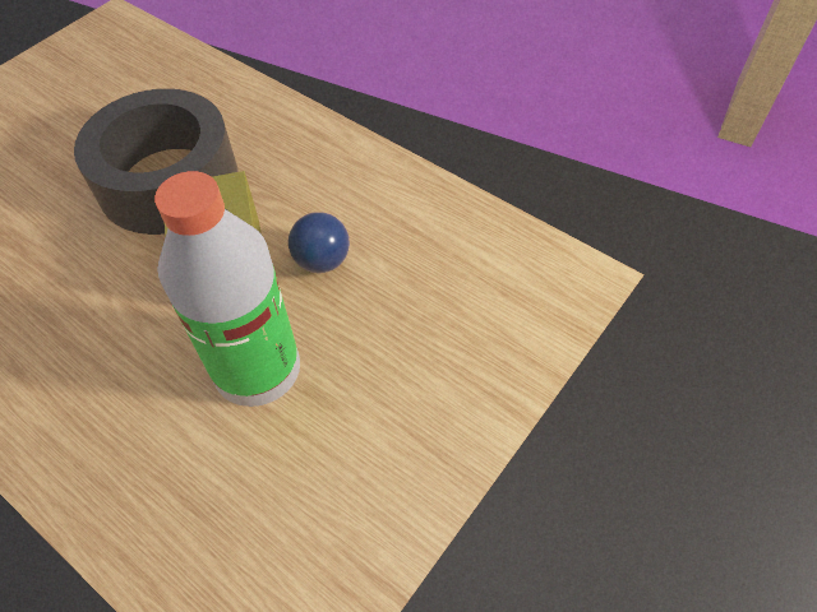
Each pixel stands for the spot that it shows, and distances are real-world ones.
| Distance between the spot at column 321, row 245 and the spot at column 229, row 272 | 13.5 centimetres |
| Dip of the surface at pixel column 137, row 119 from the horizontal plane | 90° |
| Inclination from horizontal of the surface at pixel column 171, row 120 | 90° |
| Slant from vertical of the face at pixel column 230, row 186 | 90° |
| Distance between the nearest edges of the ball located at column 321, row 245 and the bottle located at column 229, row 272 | 4.6 centimetres |
